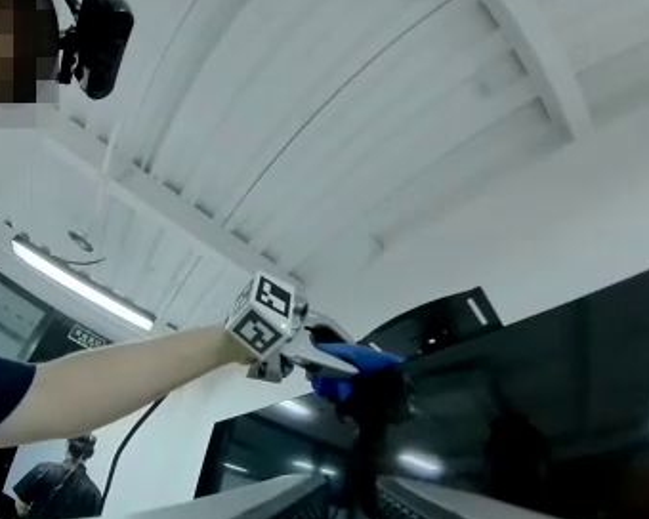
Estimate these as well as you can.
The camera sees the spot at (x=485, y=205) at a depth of 1.20 metres.
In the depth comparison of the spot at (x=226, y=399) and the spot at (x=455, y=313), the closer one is the spot at (x=455, y=313).
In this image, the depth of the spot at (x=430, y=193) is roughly 1.48 metres.
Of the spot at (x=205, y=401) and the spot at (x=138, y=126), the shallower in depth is the spot at (x=138, y=126).
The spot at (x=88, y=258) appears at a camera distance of 2.24 metres.
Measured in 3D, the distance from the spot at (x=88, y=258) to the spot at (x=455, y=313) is 2.90 metres.
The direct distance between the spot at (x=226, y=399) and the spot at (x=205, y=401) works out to 0.51 metres.
